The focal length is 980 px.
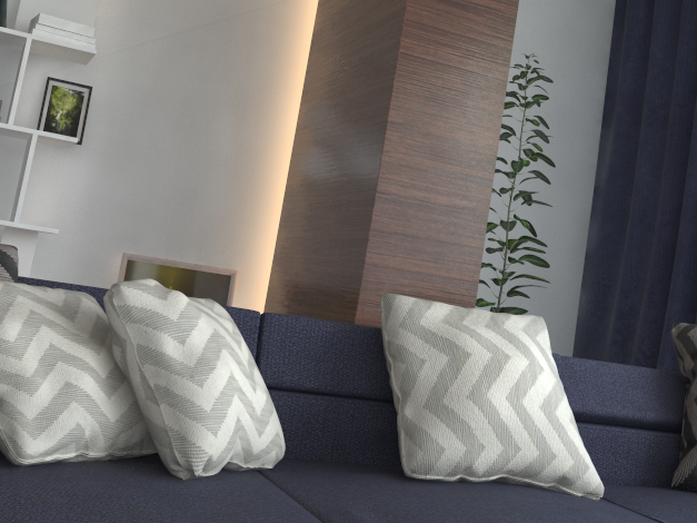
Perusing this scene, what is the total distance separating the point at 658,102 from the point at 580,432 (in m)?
2.52

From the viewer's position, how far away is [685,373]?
2723 millimetres

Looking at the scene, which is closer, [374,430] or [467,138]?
[374,430]

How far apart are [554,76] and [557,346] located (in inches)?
53.5

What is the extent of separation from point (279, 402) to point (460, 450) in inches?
16.6

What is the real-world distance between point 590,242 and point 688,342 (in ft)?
7.30

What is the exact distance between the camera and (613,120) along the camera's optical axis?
489cm

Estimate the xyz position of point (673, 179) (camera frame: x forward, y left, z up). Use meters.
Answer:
(4.40, -1.48, 0.37)

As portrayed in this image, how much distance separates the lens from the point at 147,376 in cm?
183

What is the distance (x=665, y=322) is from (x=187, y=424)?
2.99 metres

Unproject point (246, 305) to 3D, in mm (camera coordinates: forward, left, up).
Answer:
(4453, 451, -190)

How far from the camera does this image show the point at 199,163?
14.3ft

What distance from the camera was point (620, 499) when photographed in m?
2.36

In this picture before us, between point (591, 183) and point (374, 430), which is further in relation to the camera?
point (591, 183)

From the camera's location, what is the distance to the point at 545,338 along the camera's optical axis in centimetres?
244

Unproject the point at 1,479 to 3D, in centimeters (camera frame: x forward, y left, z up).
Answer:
(156, 52, -32)

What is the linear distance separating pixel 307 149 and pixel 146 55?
821 mm

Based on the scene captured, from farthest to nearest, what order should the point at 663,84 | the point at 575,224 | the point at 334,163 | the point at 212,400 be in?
the point at 575,224
the point at 663,84
the point at 334,163
the point at 212,400

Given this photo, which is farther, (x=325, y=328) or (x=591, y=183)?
(x=591, y=183)

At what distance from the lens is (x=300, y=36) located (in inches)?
177

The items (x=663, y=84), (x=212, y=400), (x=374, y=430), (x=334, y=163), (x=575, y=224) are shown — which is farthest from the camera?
(x=575, y=224)

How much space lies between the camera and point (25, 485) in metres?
1.53

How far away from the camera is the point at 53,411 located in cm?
171
